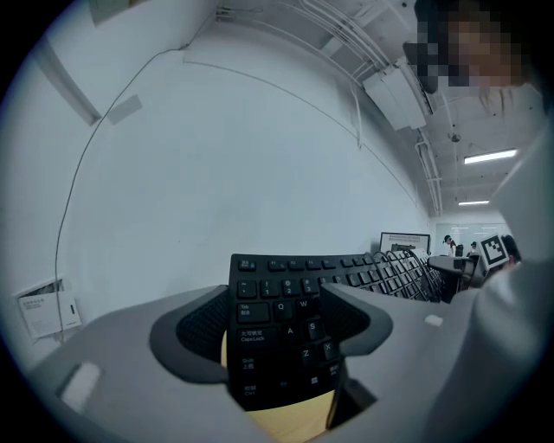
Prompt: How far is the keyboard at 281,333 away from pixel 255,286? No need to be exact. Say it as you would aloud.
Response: four centimetres

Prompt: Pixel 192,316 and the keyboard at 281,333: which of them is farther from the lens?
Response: the keyboard at 281,333

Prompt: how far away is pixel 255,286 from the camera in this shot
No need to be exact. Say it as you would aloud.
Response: ten centimetres

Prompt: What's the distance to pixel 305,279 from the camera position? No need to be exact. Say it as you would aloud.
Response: eleven centimetres

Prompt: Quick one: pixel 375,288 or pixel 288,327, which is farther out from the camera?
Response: pixel 375,288

